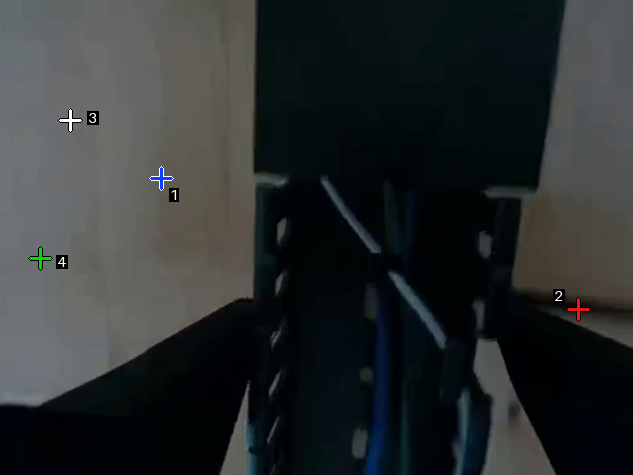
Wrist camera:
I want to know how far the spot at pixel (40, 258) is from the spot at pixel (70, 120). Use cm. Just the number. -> 4.7
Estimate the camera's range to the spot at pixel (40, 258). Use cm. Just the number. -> 14.4
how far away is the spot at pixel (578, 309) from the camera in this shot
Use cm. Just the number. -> 11.5
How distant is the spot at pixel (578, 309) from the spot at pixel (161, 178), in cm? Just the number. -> 12.7
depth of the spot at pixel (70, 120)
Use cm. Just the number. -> 13.3
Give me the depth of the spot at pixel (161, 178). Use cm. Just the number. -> 13.1
